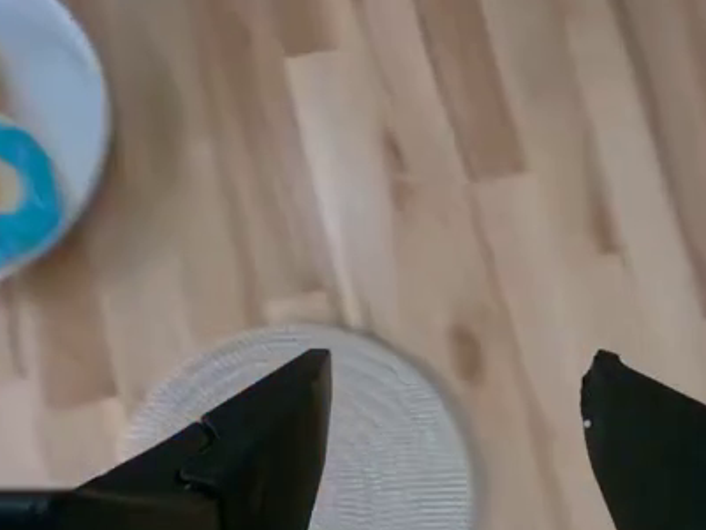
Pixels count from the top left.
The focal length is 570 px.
I want to know how far the surface at (259, 493) is from the camera. Measure in millimeters. Answer in JSON.
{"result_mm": 68}

Using depth, how far is the surface at (608, 13) from the surface at (64, 458) (millimeters)? Answer in JSON.
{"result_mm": 425}

Find the distance between the surface at (627, 22) and the surface at (659, 400). Measure in millimeters. Answer in JSON.
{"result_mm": 369}

which is nearer, the surface at (627, 478) or the surface at (608, 13)
Answer in JSON.
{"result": "surface at (627, 478)"}

Estimate depth: the surface at (627, 22). Measure in millimeters. Answer in JSON.
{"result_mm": 367}

Is the surface at (659, 400) nearer the camera than the surface at (562, 490), or is it the reverse? Answer in JSON.
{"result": "surface at (659, 400)"}

Estimate, in the real 3D scene, the distance from the surface at (259, 493) to the surface at (627, 478). Measure in millimeters. Answer in JSON.
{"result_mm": 55}

